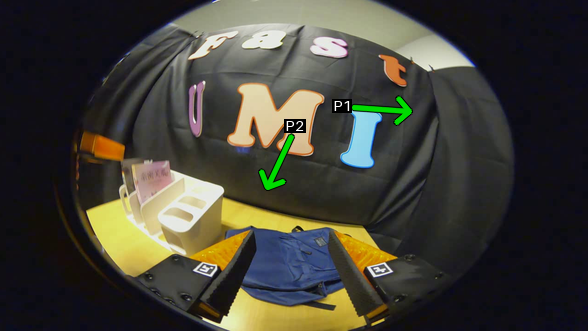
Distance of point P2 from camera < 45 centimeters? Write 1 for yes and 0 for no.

0

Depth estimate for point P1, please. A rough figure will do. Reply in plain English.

About 53 centimeters from the camera.

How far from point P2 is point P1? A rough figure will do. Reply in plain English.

Looks like 82 centimeters.

